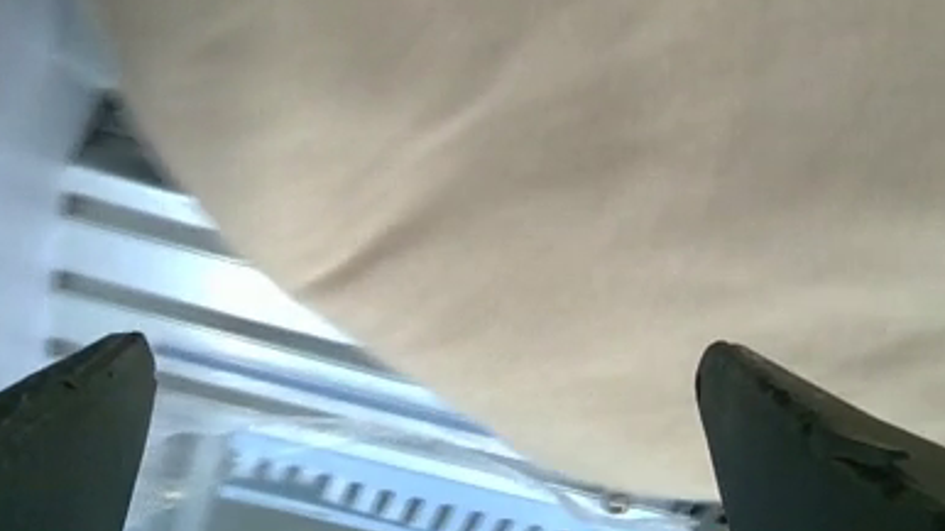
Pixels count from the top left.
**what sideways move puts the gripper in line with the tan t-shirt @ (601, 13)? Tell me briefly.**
It comes to 1.1 inches to the right.

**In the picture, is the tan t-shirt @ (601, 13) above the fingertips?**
Yes.

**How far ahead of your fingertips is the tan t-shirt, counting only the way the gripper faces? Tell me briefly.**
2.1 inches along the approach axis.

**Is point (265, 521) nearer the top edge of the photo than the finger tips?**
No.

